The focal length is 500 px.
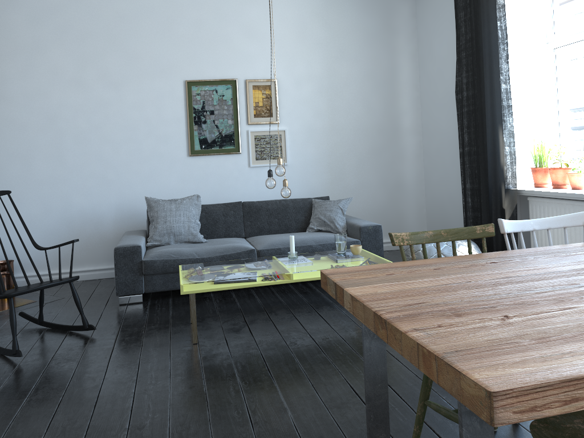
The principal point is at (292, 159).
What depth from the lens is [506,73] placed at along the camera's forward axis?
14.1 ft

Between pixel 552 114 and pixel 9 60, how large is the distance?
524cm

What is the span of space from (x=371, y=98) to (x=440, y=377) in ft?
16.5

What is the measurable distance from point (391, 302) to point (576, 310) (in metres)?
0.46

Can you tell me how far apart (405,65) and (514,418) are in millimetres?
5444

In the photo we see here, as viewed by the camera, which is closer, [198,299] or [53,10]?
[198,299]

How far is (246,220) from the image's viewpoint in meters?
5.12

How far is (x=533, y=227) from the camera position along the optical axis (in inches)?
85.8

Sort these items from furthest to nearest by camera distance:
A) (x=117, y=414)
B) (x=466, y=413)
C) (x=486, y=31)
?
1. (x=486, y=31)
2. (x=117, y=414)
3. (x=466, y=413)

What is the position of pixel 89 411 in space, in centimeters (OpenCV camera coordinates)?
(-95, 118, 234)

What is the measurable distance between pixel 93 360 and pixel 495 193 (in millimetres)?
3456

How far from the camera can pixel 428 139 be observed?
19.3 feet

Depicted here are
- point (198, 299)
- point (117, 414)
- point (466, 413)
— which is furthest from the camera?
point (198, 299)

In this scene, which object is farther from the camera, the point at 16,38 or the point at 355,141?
the point at 355,141

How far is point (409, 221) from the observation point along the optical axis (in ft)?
19.6

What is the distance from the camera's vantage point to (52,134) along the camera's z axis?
5075mm

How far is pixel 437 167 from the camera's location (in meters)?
5.71

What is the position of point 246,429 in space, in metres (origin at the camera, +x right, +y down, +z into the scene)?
(-0.19, 1.14, 2.11)

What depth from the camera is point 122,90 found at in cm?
524

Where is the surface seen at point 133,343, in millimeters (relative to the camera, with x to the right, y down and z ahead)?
(-1013, 1180, 3213)

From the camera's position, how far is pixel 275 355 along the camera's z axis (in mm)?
2901

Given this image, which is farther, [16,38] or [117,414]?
[16,38]

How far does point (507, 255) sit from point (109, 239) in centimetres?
427
